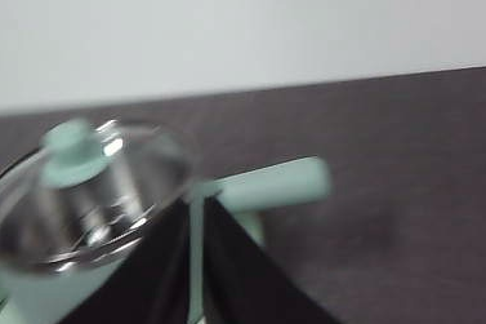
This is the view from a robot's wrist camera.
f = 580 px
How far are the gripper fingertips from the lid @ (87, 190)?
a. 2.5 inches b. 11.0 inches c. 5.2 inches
b
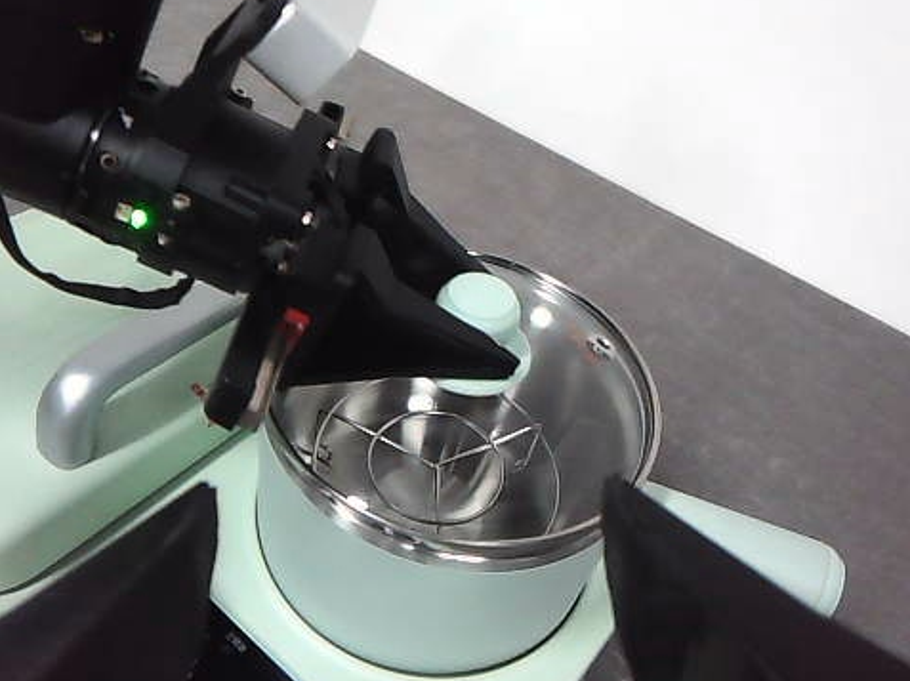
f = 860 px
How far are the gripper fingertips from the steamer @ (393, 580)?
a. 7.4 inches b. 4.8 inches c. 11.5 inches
a
